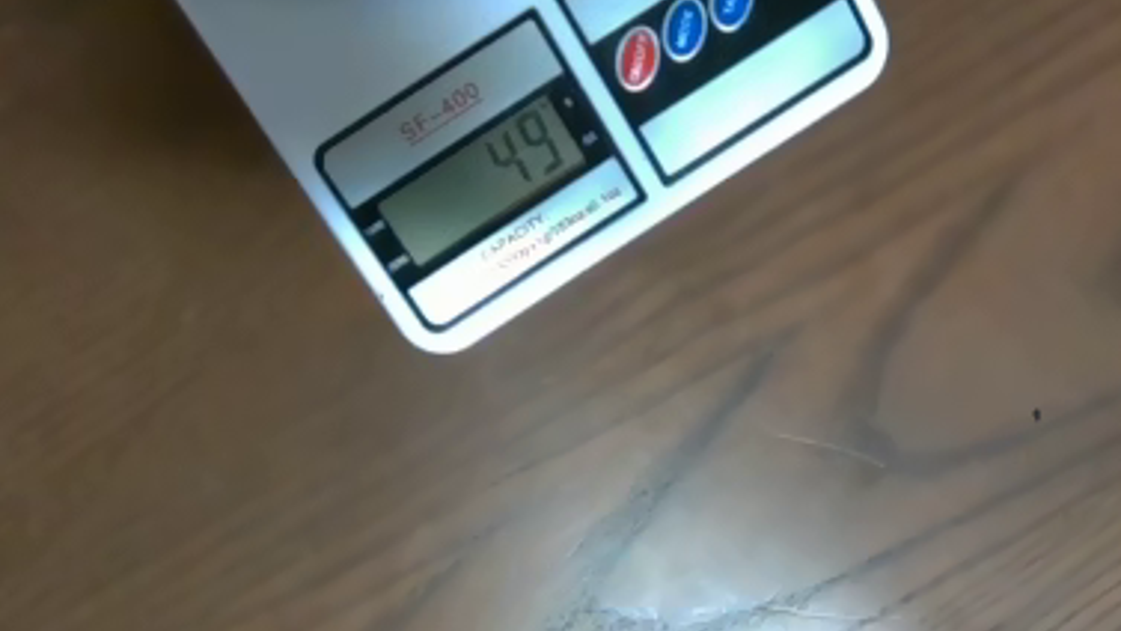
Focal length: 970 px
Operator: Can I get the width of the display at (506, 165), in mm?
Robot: 19 mm
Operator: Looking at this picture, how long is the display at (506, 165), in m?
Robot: 0.050 m
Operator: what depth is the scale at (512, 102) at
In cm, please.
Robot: 24.4 cm
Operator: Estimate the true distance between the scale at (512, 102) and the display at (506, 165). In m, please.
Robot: 0.015 m
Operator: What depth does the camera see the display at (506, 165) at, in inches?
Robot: 9.8 in
